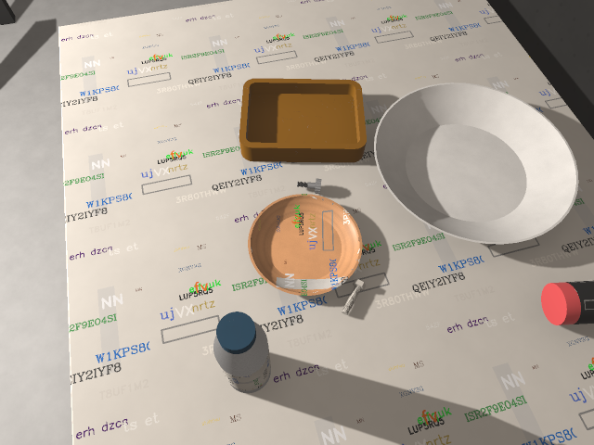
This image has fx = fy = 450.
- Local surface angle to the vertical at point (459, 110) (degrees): 56
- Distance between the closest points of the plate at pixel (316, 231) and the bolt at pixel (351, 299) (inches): 0.3
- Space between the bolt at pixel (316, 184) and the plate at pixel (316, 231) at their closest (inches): 0.4
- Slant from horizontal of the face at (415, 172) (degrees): 0
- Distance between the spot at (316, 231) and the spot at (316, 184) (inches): 2.4
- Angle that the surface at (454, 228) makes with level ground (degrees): 36
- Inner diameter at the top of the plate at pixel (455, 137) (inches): 9.8
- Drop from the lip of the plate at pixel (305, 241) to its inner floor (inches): 0.5
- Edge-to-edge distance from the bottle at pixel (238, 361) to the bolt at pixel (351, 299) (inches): 3.7
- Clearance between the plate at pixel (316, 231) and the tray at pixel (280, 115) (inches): 2.4
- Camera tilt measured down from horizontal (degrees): 60
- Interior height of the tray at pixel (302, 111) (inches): 0.8
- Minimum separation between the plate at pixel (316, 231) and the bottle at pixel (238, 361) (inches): 2.5
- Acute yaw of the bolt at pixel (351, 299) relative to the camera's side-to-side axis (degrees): 61
